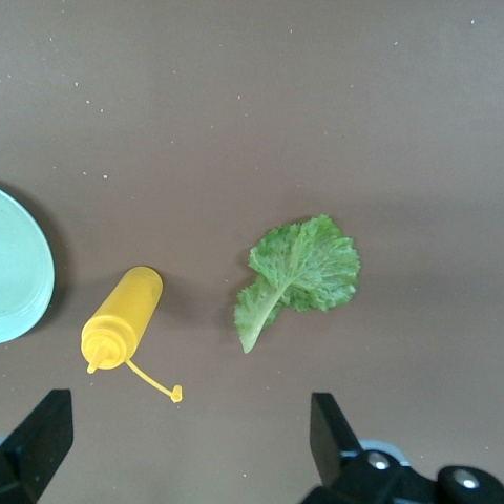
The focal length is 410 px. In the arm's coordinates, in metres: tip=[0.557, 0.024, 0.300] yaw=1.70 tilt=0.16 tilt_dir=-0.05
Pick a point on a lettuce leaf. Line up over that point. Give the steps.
Lettuce leaf: at (305, 263)
Where the gripper would land: (217, 233)
Error right in the picture ≈ 0.096 m
Error up in the picture ≈ -0.030 m
Picture right, in the arm's axes = (cos(yaw), sin(yaw)) = (cos(1.70), sin(1.70)) = (-0.129, 0.992)
Picture up, in the arm's axes = (-sin(yaw), cos(yaw)) = (-0.992, -0.129)
Move = error right * picture right + error up * picture up = 0.096 * (-0.129, 0.992) + (-0.030) * (-0.992, -0.129) = (0.017, 0.099) m
Target = tip + move = (0.557, 0.024) + (0.017, 0.099) = (0.574, 0.123) m
Distance to move = sqrt(0.017^2 + 0.099^2) = 0.100 m
Lined up to begin with (within 0.02 m)? 0.100 >= 0.02, so no
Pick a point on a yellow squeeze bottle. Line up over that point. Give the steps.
Yellow squeeze bottle: at (112, 333)
Where the gripper would land: (217, 233)
Error right in the picture ≈ -0.080 m
Error up in the picture ≈ -0.047 m
Picture right, in the arm's axes = (cos(yaw), sin(yaw)) = (cos(1.70), sin(1.70)) = (-0.129, 0.992)
Picture up, in the arm's axes = (-sin(yaw), cos(yaw)) = (-0.992, -0.129)
Move = error right * picture right + error up * picture up = -0.080 * (-0.129, 0.992) + (-0.047) * (-0.992, -0.129) = (0.057, -0.073) m
Target = tip + move = (0.557, 0.024) + (0.057, -0.073) = (0.614, -0.049) m
Distance to move = sqrt(0.057^2 + (-0.073)^2) = 0.093 m
Lined up to begin with (within 0.02 m)? 0.093 >= 0.02, so no
